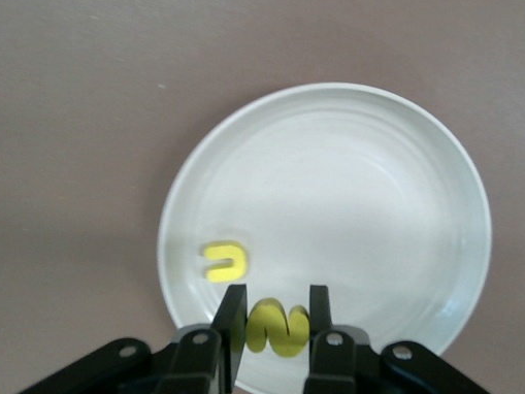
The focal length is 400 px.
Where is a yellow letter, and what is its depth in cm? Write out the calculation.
Pixel: (267, 322)
Opposite edges: (274, 352), (282, 305)
Size in the image = √((282 - 274)² + (352 - 305)²) = 48 px
Physical size ≈ 1.7 cm
Depth = focal length × physical size / size in the image = 400 × 1.7 / 48 = 14.2 cm
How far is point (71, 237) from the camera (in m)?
0.240
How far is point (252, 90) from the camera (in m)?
0.241
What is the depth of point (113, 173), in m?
0.238
